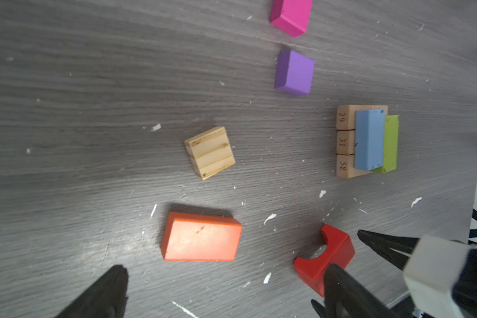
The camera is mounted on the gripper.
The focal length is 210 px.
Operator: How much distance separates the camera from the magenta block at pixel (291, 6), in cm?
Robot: Maybe 17.6 cm.
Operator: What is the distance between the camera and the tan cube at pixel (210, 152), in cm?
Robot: Looks like 15.8 cm.
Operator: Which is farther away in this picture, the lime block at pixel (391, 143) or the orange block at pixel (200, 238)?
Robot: That would be the lime block.
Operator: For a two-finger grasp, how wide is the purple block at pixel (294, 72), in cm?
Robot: It's about 3.4 cm across.
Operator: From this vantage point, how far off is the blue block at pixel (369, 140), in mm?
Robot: Its depth is about 222 mm.
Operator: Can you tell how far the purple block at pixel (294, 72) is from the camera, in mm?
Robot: The purple block at pixel (294, 72) sits about 185 mm away.
